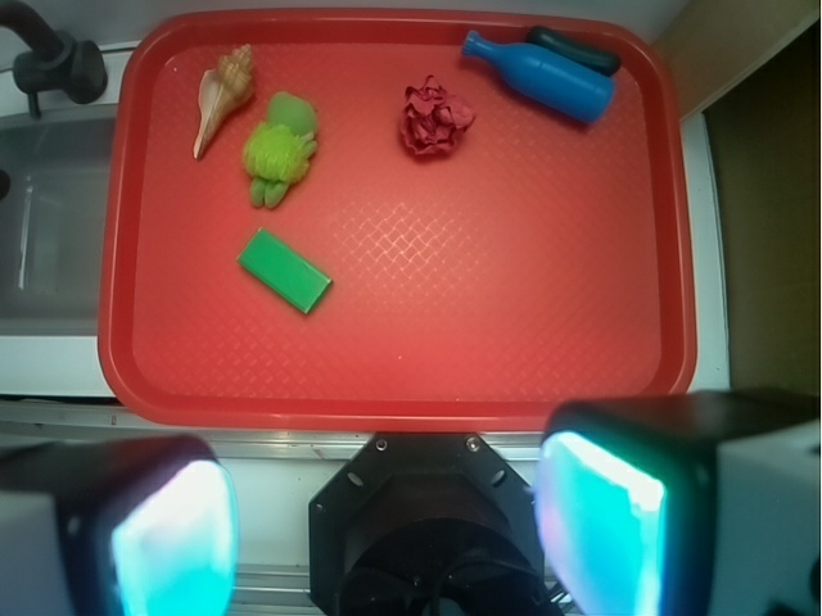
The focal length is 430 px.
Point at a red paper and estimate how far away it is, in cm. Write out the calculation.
Position in the image: (436, 117)
Opposite edges: (404, 147), (451, 95)
Size in pixels = √((451 - 404)² + (147 - 95)²) = 70 px
Actual size ≈ 4.8 cm
Depth = focal length · actual size / size in pixels = 430 · 4.8 / 70 = 29.5 cm
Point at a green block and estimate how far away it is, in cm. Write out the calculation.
Position in the image: (284, 271)
Opposite edges: (248, 243), (320, 299)
Size in pixels = √((320 - 248)² + (299 - 243)²) = 91 px
Actual size ≈ 6.5 cm
Depth = focal length · actual size / size in pixels = 430 · 6.5 / 91 = 30.7 cm
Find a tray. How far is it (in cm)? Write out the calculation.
Position in the image: (515, 320)
Opposite edges: (108, 217), (687, 224)
Size in pixels = √((687 - 108)² + (224 - 217)²) = 579 px
Actual size ≈ 41.2 cm
Depth = focal length · actual size / size in pixels = 430 · 41.2 / 579 = 30.6 cm
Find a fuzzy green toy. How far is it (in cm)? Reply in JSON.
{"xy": [281, 152], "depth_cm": 28.3}
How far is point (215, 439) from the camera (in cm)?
29.7
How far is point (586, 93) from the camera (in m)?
0.290
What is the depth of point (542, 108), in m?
0.313
